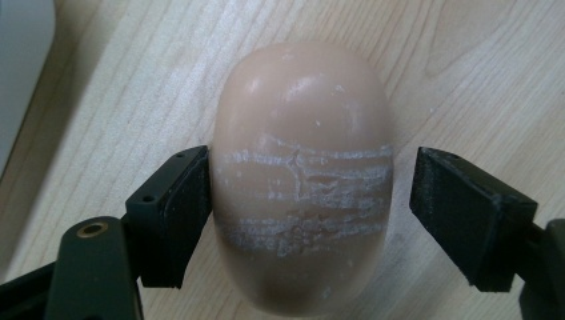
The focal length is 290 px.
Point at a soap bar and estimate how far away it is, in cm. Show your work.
Pixel: (303, 175)
Opposite edges: (212, 179), (392, 179)
Apparent span = 392 - 212 = 180 px
Real span ≈ 4.9 cm
Depth = focal length × real span / apparent span = 290 × 4.9 / 180 = 7.9 cm
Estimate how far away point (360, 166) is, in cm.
7.4
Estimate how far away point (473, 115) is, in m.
0.109
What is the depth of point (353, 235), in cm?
7.7
